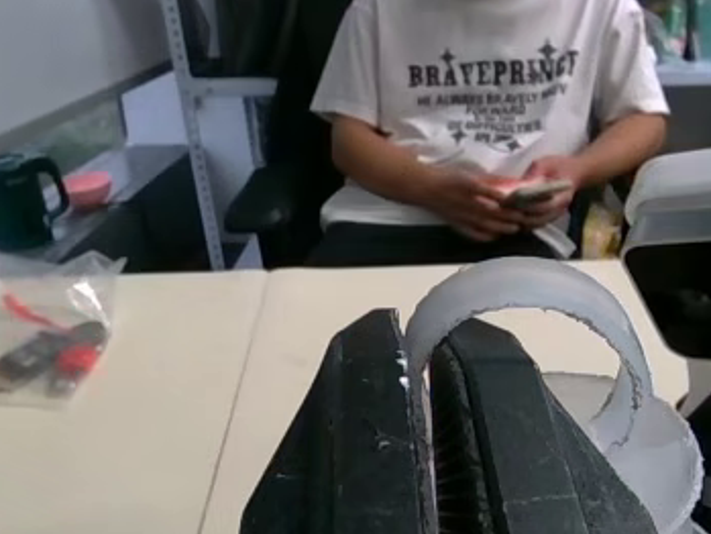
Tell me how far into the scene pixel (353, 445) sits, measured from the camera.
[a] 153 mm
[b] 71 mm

b

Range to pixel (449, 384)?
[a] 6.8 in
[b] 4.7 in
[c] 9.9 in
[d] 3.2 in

d

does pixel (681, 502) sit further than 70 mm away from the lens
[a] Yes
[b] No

a

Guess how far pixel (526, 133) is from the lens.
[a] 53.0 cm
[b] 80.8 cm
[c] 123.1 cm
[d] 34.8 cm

c

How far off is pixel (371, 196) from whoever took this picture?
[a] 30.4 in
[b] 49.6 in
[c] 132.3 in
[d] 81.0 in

b

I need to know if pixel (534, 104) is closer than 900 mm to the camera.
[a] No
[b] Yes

a

